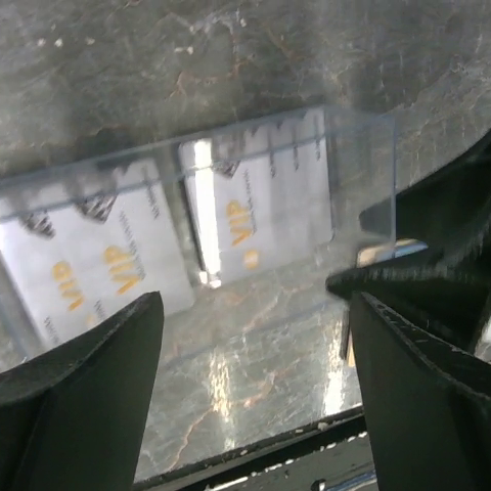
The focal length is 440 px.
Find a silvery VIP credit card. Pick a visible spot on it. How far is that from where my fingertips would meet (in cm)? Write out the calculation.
Where the fingertips would meet: pixel (255, 302), depth ≈ 14.9 cm
Silvery VIP credit card: pixel (87, 266), depth ≈ 22.0 cm
Forward = object depth − fingertip depth = 22.0 − 14.9 = 7.1 cm
Right of the fingertips ≈ -8.5 cm
Down from the fingertips ≈ -0.9 cm
Straight-line distance = √(forward² + right² + down²) = √(7.1² + (-8.5)² + (-0.9)²) = 11.1 cm
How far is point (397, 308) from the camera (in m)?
0.211
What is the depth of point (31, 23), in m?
0.193
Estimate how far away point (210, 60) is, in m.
0.228
